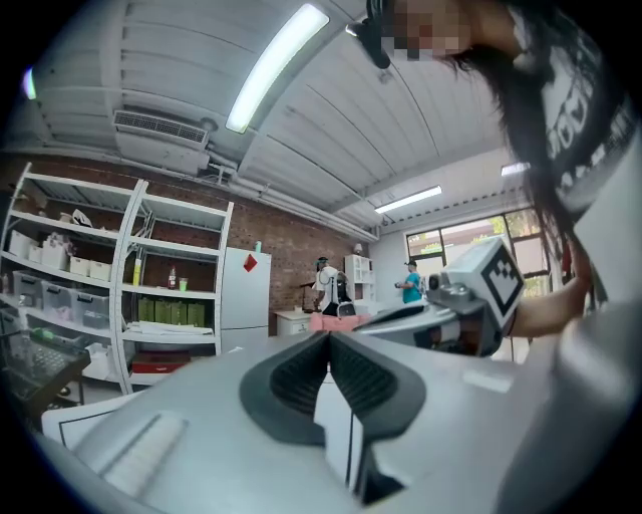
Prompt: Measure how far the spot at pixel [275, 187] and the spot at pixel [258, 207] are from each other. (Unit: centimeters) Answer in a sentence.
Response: In the real scene, the spot at pixel [275, 187] and the spot at pixel [258, 207] are separated by 52.2 centimeters, point to point.

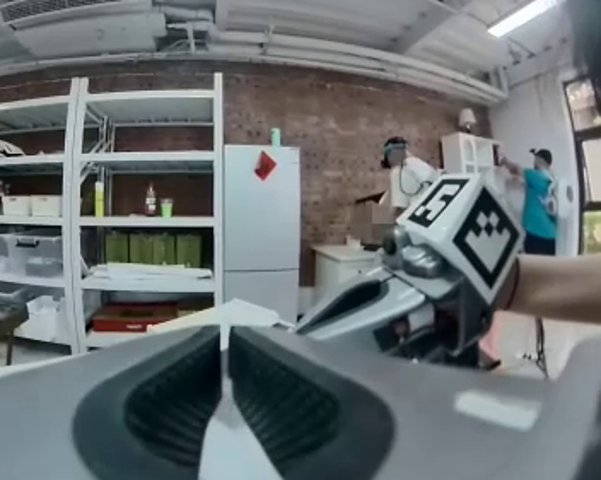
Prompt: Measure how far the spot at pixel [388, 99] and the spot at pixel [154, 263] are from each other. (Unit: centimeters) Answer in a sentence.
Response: In the real scene, the spot at pixel [388, 99] and the spot at pixel [154, 263] are separated by 293.5 centimeters, point to point.

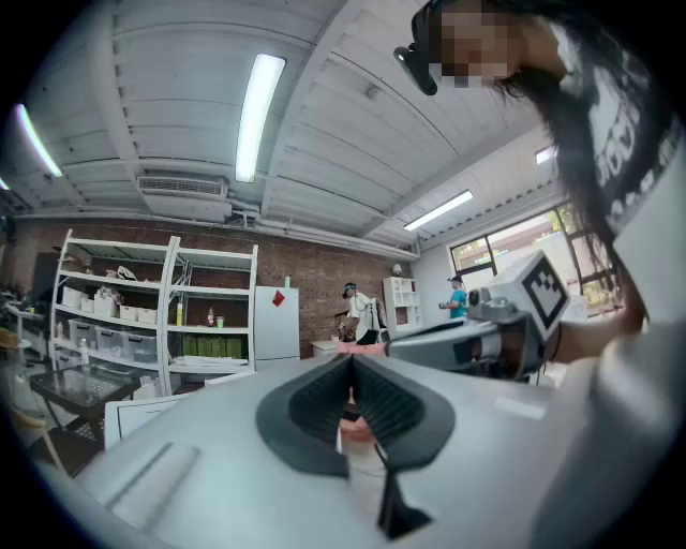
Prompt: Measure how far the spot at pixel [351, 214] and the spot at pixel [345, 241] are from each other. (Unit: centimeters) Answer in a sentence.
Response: In the real scene, the spot at pixel [351, 214] and the spot at pixel [345, 241] are separated by 51.9 centimeters, point to point.

